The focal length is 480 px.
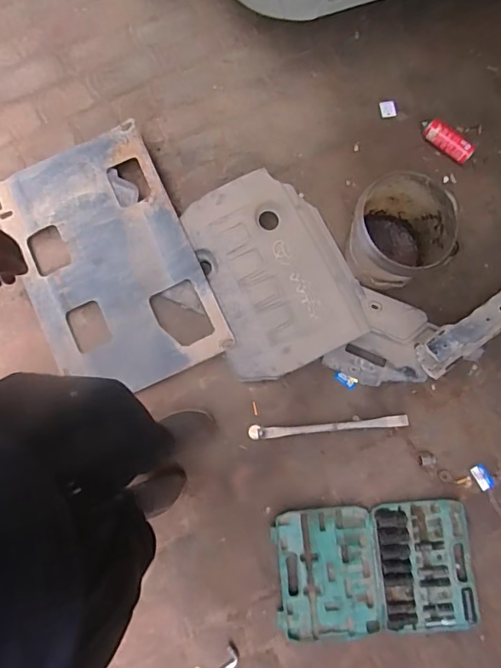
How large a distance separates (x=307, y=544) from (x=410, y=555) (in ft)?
0.844

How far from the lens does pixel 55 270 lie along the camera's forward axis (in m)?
1.453

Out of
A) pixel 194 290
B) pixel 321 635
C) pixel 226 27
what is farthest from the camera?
pixel 226 27

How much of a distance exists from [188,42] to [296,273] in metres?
0.889

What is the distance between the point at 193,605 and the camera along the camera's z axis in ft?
4.099

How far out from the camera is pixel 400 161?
1434 mm

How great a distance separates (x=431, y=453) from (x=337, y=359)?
348 mm

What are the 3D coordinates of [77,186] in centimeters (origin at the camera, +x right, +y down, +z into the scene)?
(-53.9, -46.2, 149.7)

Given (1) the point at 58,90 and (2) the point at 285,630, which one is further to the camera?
(1) the point at 58,90

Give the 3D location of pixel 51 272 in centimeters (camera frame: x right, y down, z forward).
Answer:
(-60.6, -18.8, 146.0)

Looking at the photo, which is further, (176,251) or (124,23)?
(124,23)

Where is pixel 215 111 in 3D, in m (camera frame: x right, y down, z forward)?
(-0.114, -0.718, 1.544)

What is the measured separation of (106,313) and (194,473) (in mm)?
535

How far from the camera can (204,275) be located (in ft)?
4.535

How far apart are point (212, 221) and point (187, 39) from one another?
677mm

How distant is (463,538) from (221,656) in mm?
675

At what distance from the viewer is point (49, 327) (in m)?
1.443

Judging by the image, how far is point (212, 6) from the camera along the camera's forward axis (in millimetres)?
1572

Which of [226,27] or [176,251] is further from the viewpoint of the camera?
[226,27]

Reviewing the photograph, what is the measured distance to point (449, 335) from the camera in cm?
126.8

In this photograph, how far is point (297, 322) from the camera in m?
1.306

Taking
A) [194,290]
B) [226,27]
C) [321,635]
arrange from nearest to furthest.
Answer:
[321,635] < [194,290] < [226,27]

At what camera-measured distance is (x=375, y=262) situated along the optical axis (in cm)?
120.7
